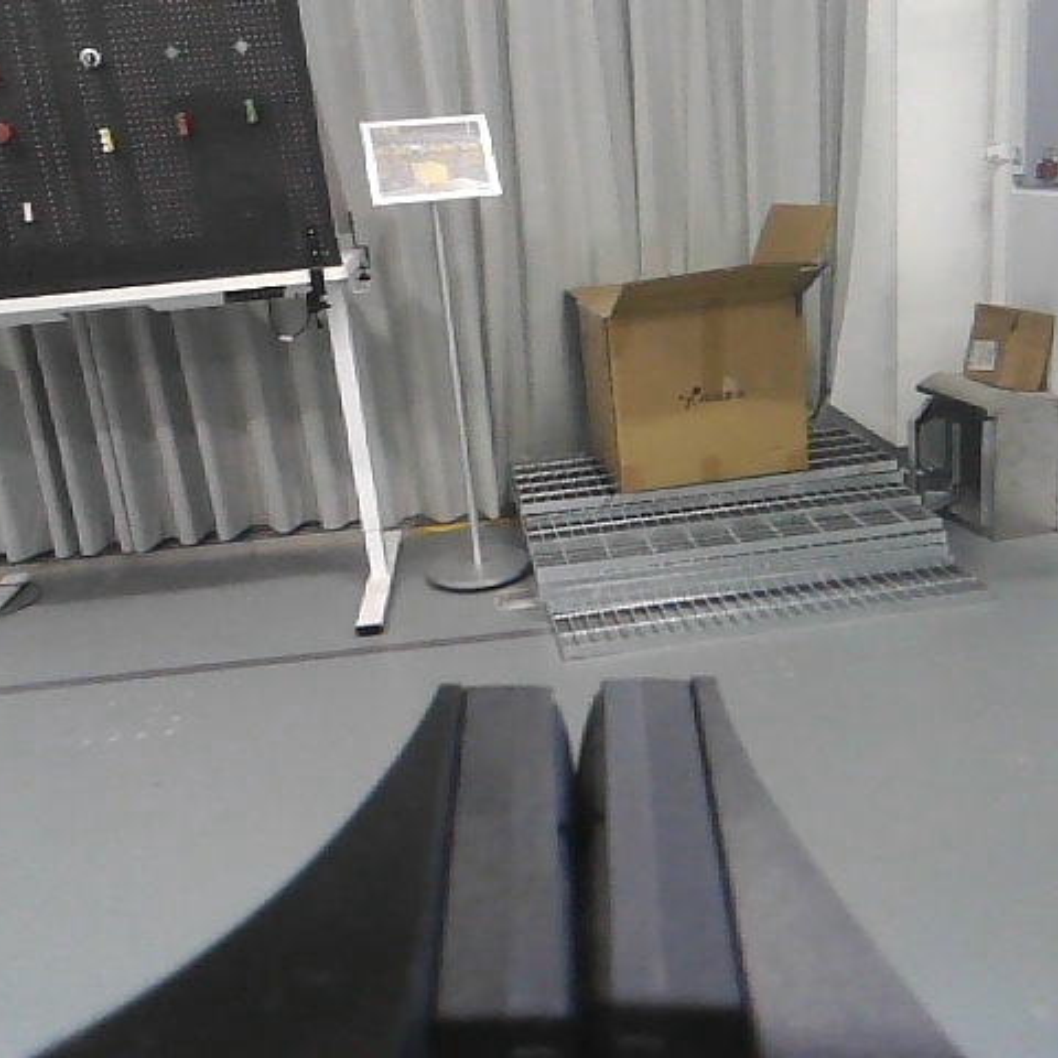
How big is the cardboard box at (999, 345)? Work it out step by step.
Actual span: about 20.6 cm
Endpoints: (971, 340), (1051, 355)
Apparent span = sqrt((1051 - 971)^2 + (355 - 340)^2) = 81 px
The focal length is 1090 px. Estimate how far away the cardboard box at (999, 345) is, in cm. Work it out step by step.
Depth = focal length * actual span / apparent span = 1090 * 20.6 / 81 = 277.2 cm
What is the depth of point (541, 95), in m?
3.056
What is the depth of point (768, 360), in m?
2.688
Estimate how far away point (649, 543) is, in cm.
261.0
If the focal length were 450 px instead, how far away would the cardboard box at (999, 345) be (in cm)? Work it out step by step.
Depth = focal length * actual span / apparent span = 450 * 20.6 / 81 = 114.4 cm
